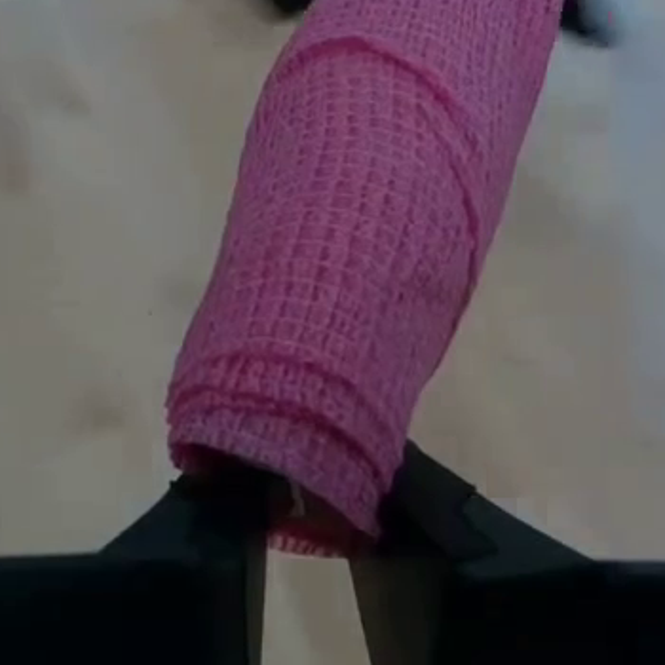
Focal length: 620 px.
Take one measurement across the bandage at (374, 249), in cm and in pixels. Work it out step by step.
Real size ≈ 3.7 cm
Edges: (233, 205), (476, 282)
Apparent size = √((476 - 233)² + (282 - 205)²) = 255 px
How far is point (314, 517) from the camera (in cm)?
7.6
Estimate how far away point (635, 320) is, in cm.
29.9
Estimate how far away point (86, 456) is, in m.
0.297
